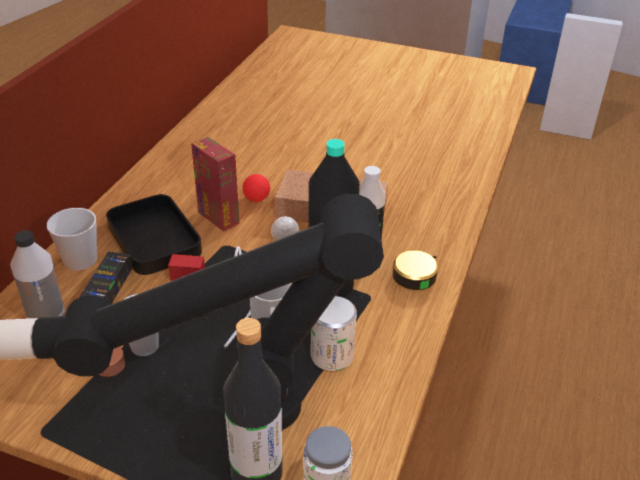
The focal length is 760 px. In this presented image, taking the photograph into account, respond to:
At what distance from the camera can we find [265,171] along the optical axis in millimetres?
1754

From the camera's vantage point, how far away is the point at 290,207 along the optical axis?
1.588m

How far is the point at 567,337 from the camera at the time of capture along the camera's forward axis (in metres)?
2.334

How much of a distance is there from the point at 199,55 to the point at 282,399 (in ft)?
3.878

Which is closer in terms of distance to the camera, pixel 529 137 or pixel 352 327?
pixel 352 327

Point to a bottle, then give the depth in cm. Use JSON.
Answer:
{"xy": [253, 410], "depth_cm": 97.8}

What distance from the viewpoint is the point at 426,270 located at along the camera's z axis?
4.708ft

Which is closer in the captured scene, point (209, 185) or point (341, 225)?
point (341, 225)

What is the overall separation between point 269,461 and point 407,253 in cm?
55.7

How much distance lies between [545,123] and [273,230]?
212.5 centimetres

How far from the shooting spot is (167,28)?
186.4 cm

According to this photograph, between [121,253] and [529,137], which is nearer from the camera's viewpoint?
[121,253]

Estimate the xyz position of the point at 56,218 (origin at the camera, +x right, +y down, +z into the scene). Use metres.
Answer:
(-0.505, -0.041, 1.458)

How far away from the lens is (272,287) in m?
1.017

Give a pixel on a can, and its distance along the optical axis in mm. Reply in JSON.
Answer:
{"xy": [334, 336], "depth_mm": 1223}

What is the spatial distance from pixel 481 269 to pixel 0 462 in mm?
1602

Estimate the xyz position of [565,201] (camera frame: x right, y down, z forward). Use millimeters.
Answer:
(937, -147, 2902)

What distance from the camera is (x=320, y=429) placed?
1034mm

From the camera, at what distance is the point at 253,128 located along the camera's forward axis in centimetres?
190.6
